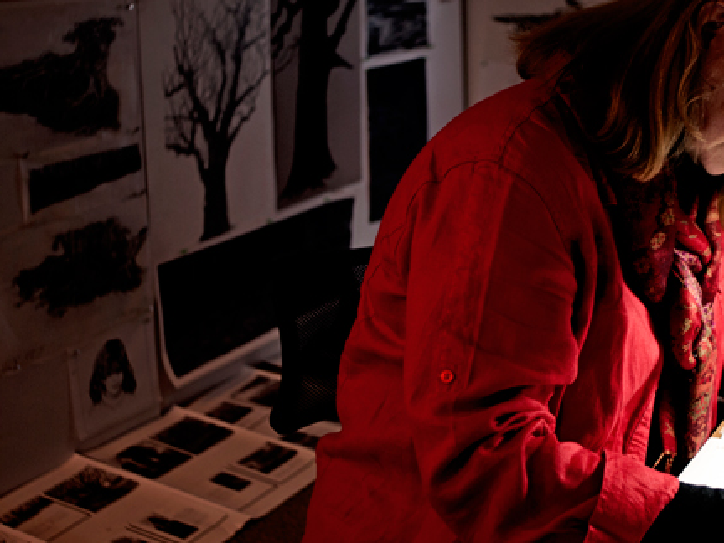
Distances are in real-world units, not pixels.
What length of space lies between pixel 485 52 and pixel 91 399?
2.14 m

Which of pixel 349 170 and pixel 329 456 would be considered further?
pixel 349 170

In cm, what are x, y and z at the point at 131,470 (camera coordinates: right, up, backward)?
(-64, -55, -283)

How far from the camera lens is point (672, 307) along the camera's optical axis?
1.30 metres

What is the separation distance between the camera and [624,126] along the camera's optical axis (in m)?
1.14

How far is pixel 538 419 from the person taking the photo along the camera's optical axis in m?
1.05

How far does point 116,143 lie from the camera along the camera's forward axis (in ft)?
8.92

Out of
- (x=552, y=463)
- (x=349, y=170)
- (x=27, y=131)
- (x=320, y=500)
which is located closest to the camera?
(x=552, y=463)

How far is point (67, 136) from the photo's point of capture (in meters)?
2.59

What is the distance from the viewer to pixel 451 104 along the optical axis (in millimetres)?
4068

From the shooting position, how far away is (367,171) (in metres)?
3.71

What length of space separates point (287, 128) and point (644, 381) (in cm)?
219

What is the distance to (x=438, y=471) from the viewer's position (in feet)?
3.43

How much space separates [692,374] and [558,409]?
0.29 m

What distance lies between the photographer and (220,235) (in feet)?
10.3

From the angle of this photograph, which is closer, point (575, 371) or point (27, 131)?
point (575, 371)

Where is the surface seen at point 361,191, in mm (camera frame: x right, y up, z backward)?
(-1, 293, -3705)

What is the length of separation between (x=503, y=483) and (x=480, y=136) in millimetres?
372

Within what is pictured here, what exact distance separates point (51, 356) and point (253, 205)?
2.76ft

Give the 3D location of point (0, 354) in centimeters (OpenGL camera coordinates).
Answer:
(-89, -21, -255)

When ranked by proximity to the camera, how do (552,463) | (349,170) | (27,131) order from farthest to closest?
(349,170) → (27,131) → (552,463)

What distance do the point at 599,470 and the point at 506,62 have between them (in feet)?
10.2
